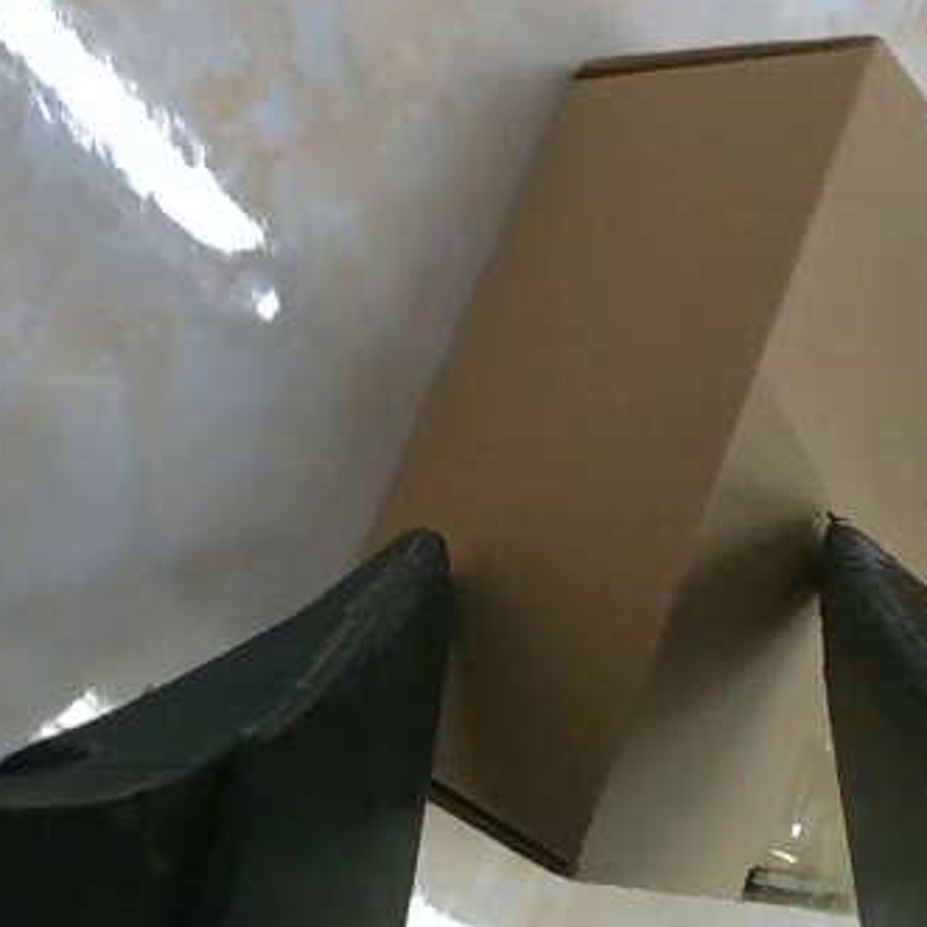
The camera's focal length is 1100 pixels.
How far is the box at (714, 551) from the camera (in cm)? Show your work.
Physical span: about 11.0 cm
Edge pixels: (572, 874), (918, 89)
Apparent span = sqrt((918 - 572)^2 + (874 - 89)^2) = 858 px
Depth = focal length * physical span / apparent span = 1100 * 11.0 / 858 = 14.1 cm
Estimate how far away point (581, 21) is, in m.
0.184
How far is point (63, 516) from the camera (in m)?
0.136
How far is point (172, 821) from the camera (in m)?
0.062
